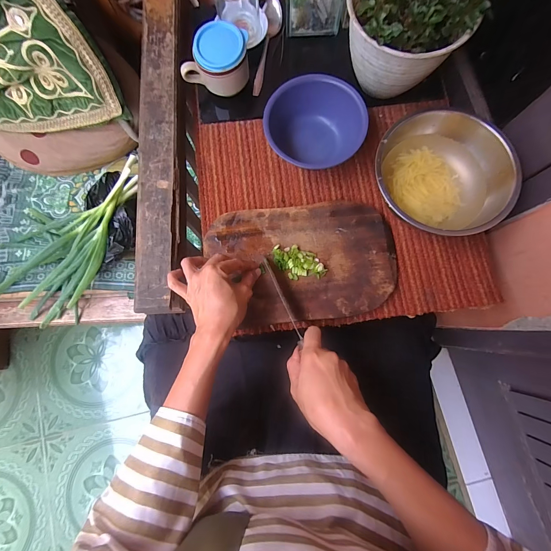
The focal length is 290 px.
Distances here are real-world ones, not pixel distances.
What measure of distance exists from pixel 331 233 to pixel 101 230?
49.5 centimetres

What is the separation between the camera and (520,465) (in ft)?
2.28

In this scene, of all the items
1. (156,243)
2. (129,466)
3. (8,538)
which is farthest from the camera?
(8,538)

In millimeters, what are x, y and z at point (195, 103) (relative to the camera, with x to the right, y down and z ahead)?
(-143, -308, 521)

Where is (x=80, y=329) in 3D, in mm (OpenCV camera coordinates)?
(-654, 181, 980)

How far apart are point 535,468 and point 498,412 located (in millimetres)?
120

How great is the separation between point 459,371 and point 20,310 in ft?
3.80

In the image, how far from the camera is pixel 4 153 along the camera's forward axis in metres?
0.67

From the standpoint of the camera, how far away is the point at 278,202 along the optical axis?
19.16 inches

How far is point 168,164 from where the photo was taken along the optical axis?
0.46m

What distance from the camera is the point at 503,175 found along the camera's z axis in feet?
1.37

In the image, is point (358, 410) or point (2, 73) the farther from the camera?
point (2, 73)

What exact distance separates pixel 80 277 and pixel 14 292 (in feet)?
0.59

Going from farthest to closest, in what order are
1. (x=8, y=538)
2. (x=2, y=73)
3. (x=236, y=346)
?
1. (x=8, y=538)
2. (x=2, y=73)
3. (x=236, y=346)

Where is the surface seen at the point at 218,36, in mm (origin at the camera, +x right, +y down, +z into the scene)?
(-89, -369, 450)

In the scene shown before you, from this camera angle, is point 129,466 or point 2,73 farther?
point 2,73

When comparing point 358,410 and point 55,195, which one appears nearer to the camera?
point 358,410

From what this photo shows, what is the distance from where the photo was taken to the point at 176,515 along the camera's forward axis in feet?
0.91

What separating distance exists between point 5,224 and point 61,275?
228 mm

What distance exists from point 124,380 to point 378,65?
104.9 cm

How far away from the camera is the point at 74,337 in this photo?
0.97 metres

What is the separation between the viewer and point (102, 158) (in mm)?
686

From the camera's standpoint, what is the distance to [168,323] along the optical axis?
1.811 feet
